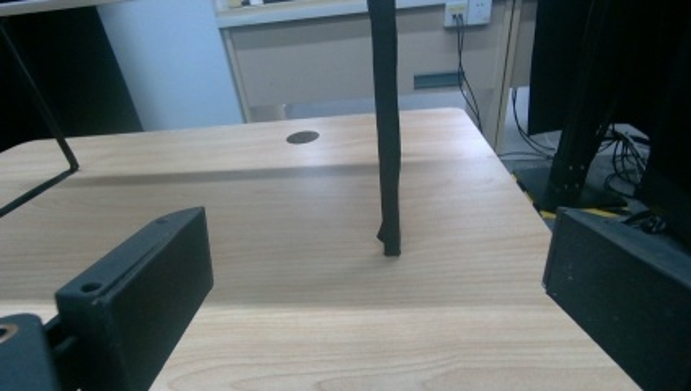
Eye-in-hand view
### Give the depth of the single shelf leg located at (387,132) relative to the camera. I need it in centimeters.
Somewhere near 20.9 centimeters.

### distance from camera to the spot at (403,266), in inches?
The camera is 11.0 inches from the spot at (403,266).

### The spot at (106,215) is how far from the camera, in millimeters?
About 400 millimeters from the camera.

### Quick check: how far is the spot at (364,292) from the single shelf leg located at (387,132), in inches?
Around 4.7 inches.

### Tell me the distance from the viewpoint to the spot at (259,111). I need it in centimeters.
I'd estimate 173.0 centimeters.

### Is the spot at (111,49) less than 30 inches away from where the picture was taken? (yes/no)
no

